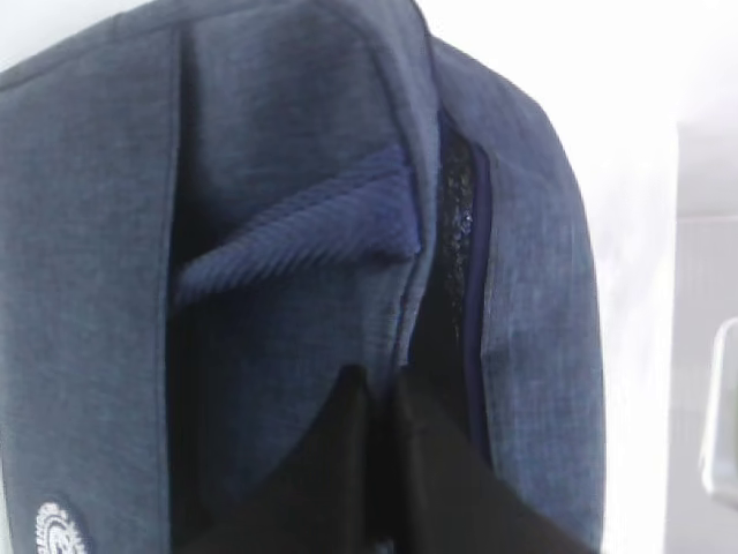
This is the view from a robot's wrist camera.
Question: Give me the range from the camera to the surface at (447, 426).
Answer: The depth is 9.2 centimeters.

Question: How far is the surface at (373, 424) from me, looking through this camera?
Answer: The camera is 10.5 centimeters from the surface at (373, 424).

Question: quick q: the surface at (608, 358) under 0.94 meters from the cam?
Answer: Yes.

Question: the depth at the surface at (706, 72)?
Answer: Depth: 60.8 centimeters.

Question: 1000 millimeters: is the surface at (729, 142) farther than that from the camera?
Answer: No.

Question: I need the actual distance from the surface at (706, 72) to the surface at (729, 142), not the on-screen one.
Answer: roughly 18.2 centimeters

